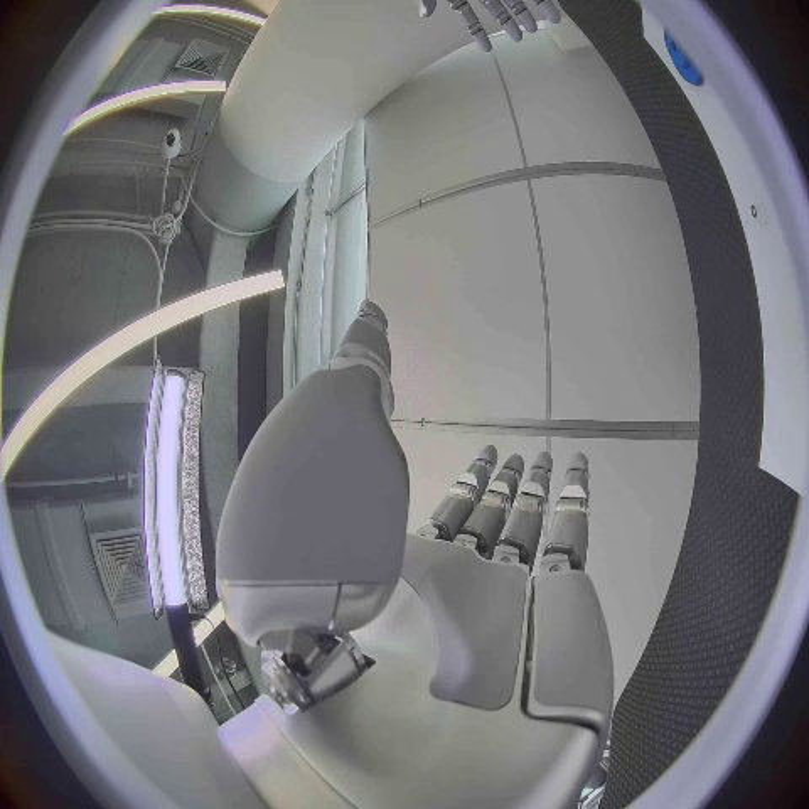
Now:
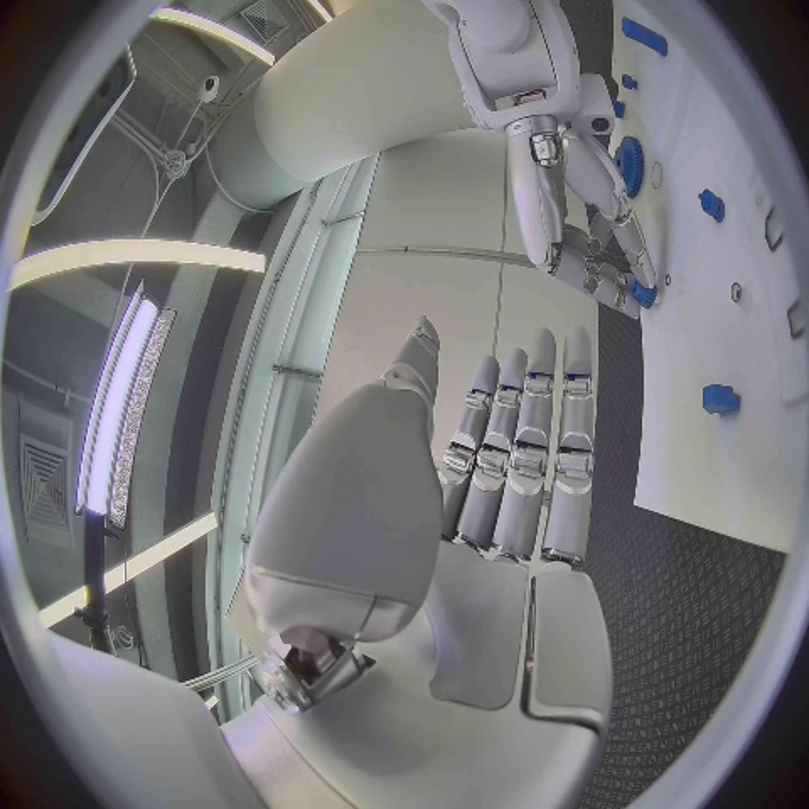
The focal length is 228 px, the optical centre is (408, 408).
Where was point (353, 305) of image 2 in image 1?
[381, 282]
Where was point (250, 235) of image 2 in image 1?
[261, 257]
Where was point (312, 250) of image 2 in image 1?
[325, 244]
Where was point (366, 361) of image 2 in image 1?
[410, 334]
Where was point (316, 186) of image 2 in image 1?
[309, 181]
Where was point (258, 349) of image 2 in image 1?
[299, 361]
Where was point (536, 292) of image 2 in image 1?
[574, 200]
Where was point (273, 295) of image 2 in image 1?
[299, 306]
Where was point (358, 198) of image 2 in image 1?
[354, 173]
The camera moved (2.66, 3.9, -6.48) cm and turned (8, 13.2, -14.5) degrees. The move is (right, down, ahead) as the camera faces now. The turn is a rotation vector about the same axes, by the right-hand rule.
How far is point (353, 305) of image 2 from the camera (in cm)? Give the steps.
Match in image 1: (381, 282)
Lens distortion: too large to triangulate
Estimated depth: about 123.1 cm
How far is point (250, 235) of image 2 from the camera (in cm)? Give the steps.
Match in image 1: (261, 257)
Lens distortion: too large to triangulate
Estimated depth: about 152.4 cm
